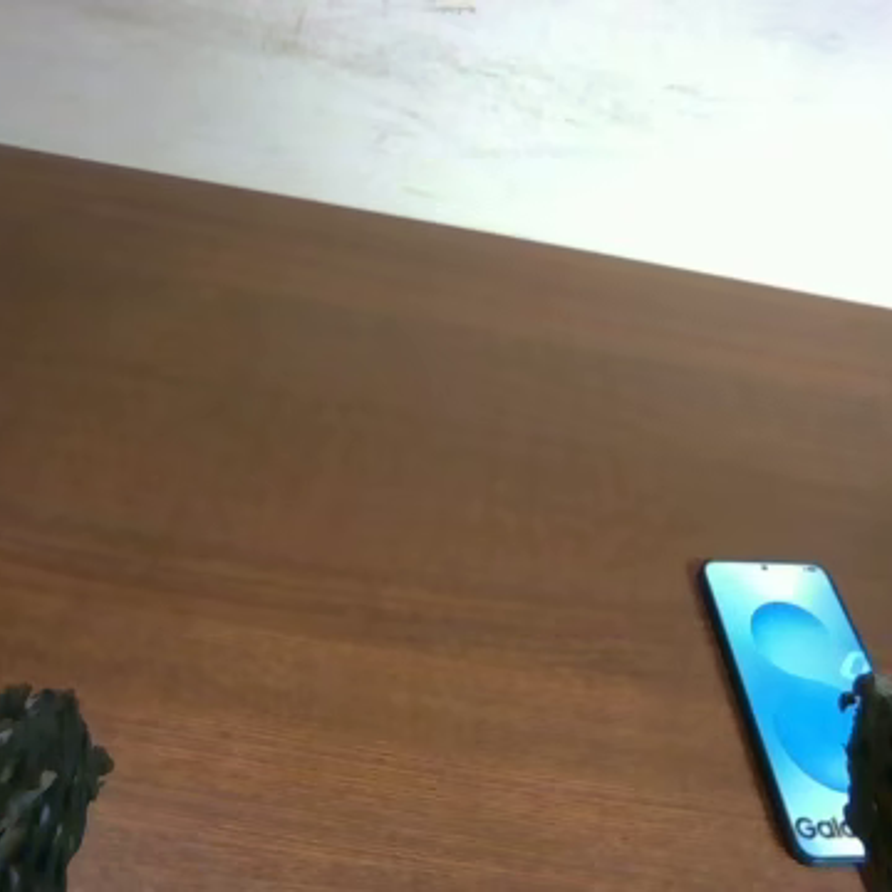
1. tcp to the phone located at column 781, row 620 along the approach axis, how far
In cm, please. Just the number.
26.5
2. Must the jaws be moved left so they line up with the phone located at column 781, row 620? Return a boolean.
False
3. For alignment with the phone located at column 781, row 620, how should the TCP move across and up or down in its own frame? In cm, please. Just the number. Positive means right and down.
[15.8, 19.2]
